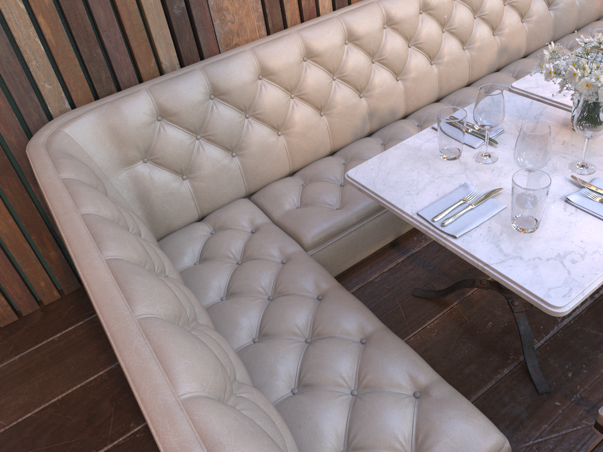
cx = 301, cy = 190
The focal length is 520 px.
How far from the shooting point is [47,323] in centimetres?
231

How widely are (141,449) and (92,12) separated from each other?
1.59 metres

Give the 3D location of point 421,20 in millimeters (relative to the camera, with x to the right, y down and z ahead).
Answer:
(607, -865, 2640)

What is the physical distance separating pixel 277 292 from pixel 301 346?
26 cm

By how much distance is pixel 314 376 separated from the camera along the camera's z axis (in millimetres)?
1551

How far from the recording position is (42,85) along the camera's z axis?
1982mm

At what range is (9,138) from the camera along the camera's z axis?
2.00m

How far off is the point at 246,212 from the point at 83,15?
0.99 meters

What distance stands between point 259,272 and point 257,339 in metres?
0.26

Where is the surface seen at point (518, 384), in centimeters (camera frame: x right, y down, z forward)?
(73, 66, 176)

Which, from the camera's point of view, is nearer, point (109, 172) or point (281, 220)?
point (109, 172)

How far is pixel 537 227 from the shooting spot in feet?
4.51

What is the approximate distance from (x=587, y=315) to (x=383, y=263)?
31.7 inches

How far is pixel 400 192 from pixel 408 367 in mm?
519

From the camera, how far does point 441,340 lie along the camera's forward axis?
6.38 feet

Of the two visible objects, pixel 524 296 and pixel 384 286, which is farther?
pixel 384 286

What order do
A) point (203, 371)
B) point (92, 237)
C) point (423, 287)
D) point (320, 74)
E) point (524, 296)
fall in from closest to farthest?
point (203, 371)
point (524, 296)
point (92, 237)
point (423, 287)
point (320, 74)

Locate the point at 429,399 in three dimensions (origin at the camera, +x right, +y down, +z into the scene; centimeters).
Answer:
(36, 58, 144)

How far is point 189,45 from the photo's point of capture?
88.1 inches

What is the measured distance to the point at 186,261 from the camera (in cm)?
207

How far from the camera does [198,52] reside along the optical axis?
91.8 inches

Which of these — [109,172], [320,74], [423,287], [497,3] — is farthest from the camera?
[497,3]
